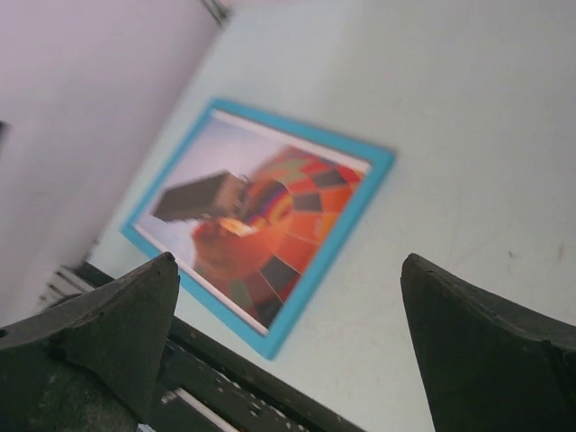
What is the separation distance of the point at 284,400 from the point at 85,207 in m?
0.631

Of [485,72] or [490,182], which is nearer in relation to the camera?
[490,182]

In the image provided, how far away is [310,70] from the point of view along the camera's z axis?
2.404 feet

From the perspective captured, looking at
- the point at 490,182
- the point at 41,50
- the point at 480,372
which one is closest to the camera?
the point at 480,372

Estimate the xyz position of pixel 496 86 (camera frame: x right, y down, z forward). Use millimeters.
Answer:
(294, -182, 540)

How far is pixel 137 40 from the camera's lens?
862 millimetres

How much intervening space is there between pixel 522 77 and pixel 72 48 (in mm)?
800

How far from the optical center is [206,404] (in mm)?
545

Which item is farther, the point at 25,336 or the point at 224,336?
the point at 224,336

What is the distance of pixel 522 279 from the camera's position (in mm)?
427

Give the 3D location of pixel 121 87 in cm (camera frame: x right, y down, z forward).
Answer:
(-37.0, -28.5, 86.1)

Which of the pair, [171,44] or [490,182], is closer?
[490,182]

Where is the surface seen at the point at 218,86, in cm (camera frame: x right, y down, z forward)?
(-15.3, -28.3, 85.0)

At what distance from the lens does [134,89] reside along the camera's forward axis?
884 millimetres

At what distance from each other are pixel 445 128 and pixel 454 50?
5.70 inches

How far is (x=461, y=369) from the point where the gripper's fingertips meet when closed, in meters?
0.072

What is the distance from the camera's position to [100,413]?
88 millimetres

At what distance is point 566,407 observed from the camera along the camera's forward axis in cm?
6.0

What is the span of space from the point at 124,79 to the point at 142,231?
0.356 metres

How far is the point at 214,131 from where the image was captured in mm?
787

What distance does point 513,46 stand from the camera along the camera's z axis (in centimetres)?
55.2

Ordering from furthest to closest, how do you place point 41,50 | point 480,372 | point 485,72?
1. point 41,50
2. point 485,72
3. point 480,372

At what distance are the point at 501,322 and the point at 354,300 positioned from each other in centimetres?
43.8

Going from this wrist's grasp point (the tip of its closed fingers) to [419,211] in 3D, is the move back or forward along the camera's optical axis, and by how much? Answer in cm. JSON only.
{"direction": "forward", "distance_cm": 36.7}

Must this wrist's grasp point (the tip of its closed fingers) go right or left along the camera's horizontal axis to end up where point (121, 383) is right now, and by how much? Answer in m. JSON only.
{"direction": "left", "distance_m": 0.043}

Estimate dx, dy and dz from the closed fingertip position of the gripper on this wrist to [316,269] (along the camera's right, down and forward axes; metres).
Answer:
(0.040, 0.059, 0.402)

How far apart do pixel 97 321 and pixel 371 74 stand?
0.655m
